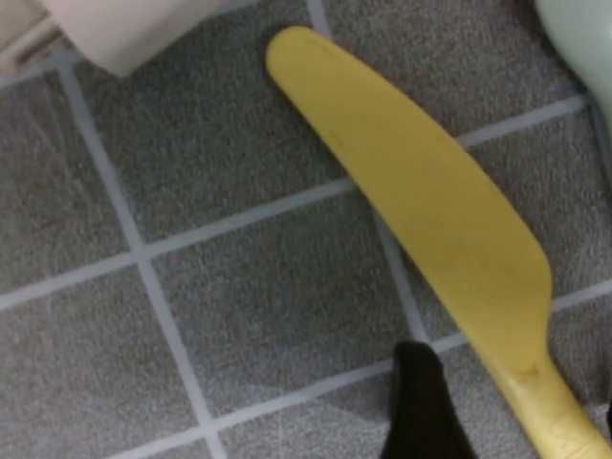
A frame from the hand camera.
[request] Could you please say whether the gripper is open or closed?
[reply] It looks open.
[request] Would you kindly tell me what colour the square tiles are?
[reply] The tiles are dark grey.
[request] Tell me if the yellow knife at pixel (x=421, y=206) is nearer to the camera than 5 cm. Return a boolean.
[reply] false
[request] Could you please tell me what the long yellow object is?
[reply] It is a knife that looks like it is made of plastic.
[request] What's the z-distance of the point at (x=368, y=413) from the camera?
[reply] approximately 13.0 cm
